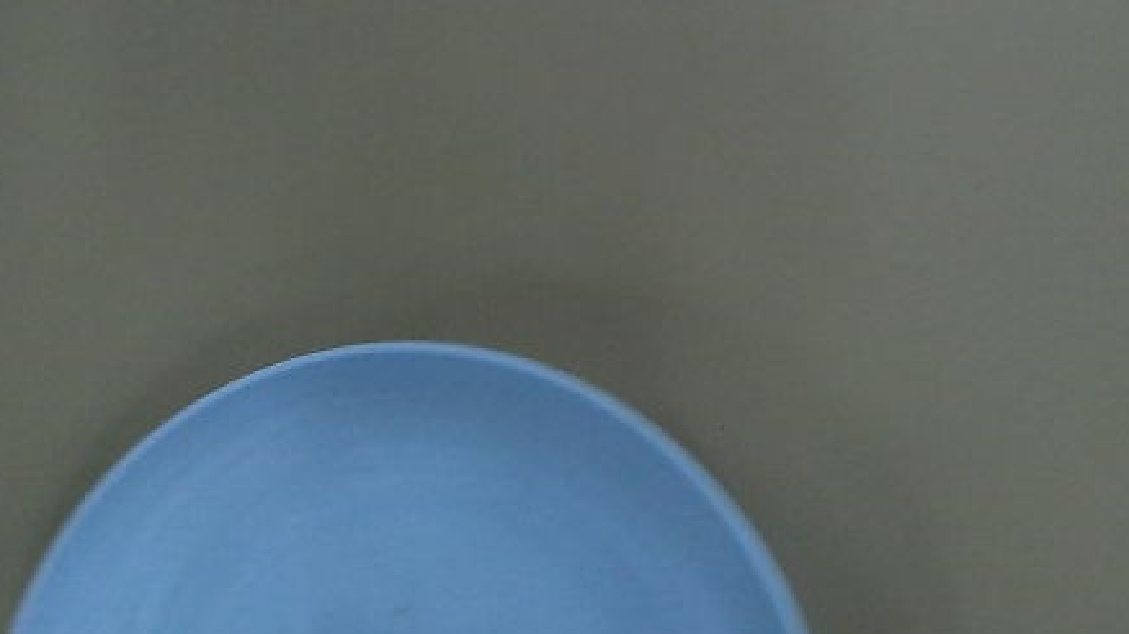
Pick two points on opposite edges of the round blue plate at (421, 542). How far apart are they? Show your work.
Real span ~ 18.7 cm
Opposite edges: (47, 557), (771, 557)
Span in pixels = 771 - 47 = 724 px
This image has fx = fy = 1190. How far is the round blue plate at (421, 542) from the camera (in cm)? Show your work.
Depth = focal length * real span / span in pixels = 1190 * 18.7 / 724 = 30.7 cm
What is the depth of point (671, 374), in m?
0.33
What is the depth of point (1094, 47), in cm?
32.7
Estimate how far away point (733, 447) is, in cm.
32.5
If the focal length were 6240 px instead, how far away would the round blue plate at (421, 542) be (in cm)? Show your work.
Depth = focal length * real span / span in pixels = 6240 * 18.7 / 724 = 161.2 cm
